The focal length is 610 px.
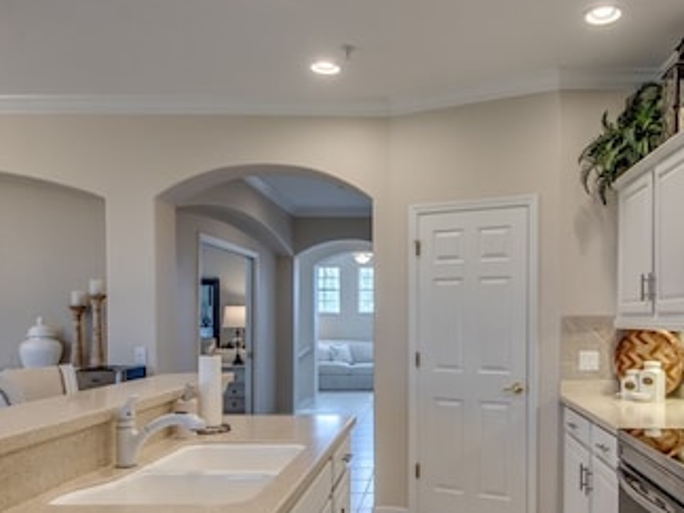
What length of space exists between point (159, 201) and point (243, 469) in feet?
9.06

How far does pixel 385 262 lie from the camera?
4.13m

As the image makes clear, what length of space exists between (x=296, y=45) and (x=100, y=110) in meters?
1.73

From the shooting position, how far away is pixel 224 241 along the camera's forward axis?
20.9 ft

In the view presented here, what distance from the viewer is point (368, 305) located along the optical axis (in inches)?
528

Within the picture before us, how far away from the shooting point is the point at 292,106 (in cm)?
432

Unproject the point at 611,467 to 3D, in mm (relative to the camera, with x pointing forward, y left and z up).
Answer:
(2394, -1149, -902)

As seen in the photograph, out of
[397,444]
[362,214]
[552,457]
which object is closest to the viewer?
[552,457]

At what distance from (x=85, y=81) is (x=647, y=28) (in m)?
3.29

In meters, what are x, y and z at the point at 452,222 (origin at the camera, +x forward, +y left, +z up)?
(3.89, -0.72, 0.21)

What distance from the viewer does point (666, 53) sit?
10.7 ft

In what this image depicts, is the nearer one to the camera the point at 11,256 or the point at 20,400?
the point at 20,400

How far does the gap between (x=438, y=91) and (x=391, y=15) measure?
95 centimetres

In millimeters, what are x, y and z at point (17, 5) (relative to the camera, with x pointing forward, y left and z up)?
(3294, 1461, 1144)

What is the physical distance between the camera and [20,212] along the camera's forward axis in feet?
16.9

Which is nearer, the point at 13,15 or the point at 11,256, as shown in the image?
the point at 13,15

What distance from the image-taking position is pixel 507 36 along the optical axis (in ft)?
10.5

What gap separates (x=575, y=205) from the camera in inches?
138

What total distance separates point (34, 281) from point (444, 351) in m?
3.19

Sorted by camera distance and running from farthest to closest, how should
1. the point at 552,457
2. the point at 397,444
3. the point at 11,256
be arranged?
1. the point at 11,256
2. the point at 397,444
3. the point at 552,457

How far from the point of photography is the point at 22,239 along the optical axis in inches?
202

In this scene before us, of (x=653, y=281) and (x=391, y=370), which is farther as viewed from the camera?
(x=391, y=370)

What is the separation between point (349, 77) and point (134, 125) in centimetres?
159
